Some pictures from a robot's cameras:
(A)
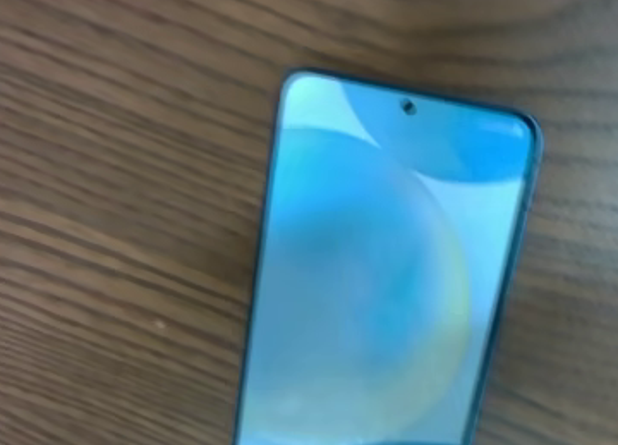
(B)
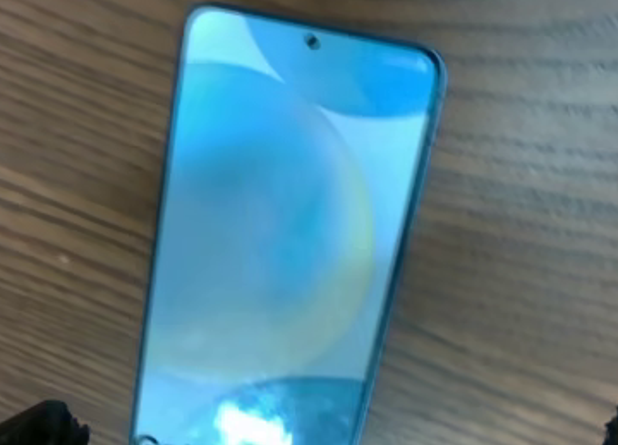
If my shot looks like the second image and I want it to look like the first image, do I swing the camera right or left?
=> left
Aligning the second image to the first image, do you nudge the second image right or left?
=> right
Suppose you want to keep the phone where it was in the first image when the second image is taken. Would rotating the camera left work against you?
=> no
